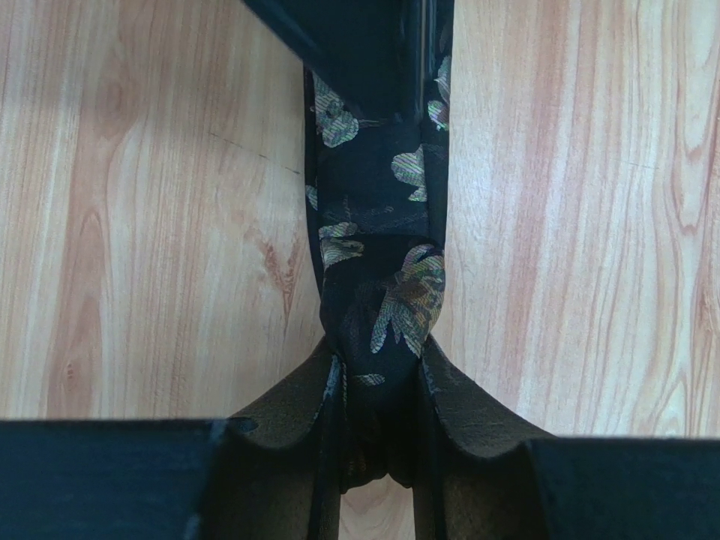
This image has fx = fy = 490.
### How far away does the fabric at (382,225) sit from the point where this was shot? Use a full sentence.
Relative to the camera, the fabric at (382,225) sits at a depth of 146 millimetres.

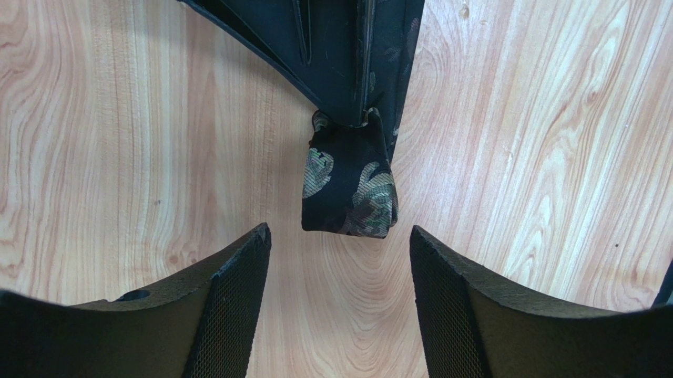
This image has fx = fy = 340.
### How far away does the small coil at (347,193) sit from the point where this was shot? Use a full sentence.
Relative to the camera, the small coil at (347,193) sits at a depth of 129 millimetres.

